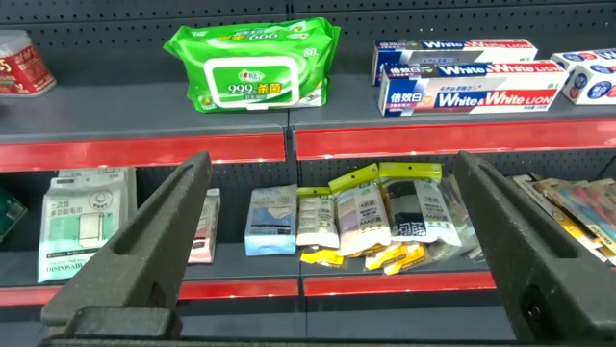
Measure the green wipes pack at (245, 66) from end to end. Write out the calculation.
Physical size ≈ 18.5 cm
Opposite edges: (186, 70), (331, 61)
Apparent size = √((331 - 186)² + (70 - 61)²) = 145 px
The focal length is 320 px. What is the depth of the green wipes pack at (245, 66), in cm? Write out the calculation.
Depth = focal length × physical size / apparent size = 320 × 18.5 / 145 = 40.8 cm
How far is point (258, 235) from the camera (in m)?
0.755
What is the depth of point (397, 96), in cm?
40.7
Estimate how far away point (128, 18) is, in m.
0.607
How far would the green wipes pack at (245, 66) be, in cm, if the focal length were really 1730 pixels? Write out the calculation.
Depth = focal length × physical size / apparent size = 1730 × 18.5 / 145 = 220.7 cm
